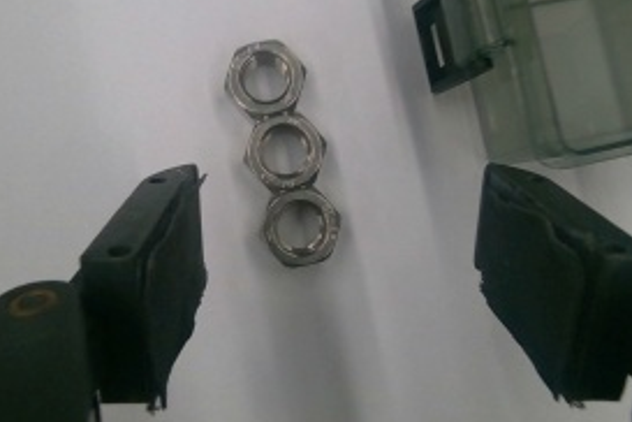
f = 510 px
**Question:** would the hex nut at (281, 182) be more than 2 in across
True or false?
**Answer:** False.

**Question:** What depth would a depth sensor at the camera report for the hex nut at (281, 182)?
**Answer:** 5.7 in.

